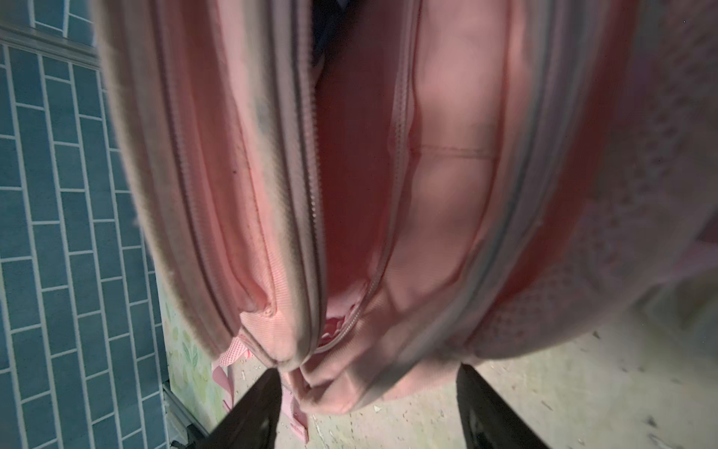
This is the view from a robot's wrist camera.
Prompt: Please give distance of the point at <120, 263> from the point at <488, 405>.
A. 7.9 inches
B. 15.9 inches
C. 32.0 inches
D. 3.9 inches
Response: C.

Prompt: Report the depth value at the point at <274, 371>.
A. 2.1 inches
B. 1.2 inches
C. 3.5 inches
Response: C.

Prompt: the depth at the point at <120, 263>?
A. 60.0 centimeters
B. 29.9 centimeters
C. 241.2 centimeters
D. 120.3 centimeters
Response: A.

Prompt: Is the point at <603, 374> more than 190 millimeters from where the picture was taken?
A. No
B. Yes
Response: A.

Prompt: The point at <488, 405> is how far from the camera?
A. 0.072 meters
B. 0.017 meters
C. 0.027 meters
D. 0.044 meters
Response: A.

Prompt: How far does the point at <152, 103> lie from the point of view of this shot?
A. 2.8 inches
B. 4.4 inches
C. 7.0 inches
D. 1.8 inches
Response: A.

